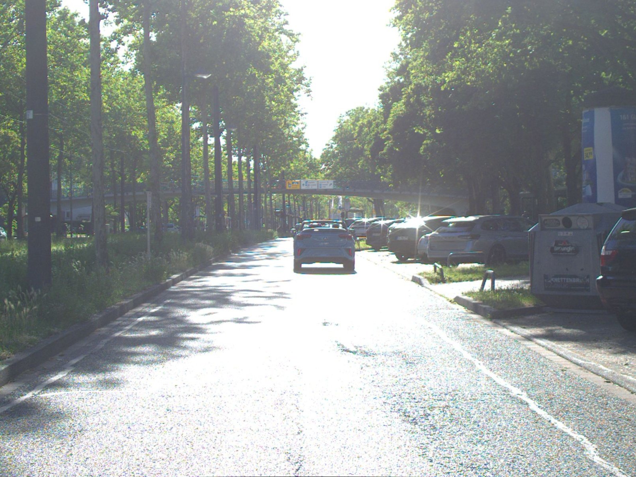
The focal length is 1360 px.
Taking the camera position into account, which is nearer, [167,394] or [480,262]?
[167,394]

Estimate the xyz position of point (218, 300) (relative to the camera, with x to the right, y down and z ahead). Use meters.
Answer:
(-1.85, 1.14, 25.14)

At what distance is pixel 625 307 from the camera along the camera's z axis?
1670 cm

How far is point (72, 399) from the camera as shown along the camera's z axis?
37.8ft

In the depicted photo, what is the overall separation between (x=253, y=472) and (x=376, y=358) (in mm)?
6946

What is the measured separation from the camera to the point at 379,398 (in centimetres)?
1175

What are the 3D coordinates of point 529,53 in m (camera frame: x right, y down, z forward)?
(7.50, -6.51, 48.30)

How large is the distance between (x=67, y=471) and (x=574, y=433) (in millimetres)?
3835

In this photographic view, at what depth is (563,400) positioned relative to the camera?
11.8m

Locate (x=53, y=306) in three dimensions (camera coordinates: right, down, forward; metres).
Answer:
(-3.49, 0.88, 17.91)

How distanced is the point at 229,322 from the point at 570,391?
8.33 m

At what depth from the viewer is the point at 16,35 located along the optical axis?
203ft

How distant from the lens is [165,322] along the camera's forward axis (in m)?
19.8

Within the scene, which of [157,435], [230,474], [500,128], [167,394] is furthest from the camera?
[500,128]

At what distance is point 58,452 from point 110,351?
657 cm

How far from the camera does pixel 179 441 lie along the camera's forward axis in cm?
946

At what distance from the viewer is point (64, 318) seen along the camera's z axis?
16.8 m

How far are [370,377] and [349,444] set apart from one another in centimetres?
387

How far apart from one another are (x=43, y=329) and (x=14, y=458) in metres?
7.28

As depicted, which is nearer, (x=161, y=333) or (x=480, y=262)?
(x=161, y=333)

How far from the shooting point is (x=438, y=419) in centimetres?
1063

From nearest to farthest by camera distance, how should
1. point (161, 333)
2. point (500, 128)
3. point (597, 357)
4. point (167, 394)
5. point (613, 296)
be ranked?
point (167, 394)
point (597, 357)
point (613, 296)
point (161, 333)
point (500, 128)

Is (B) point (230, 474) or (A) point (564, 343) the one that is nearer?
(B) point (230, 474)
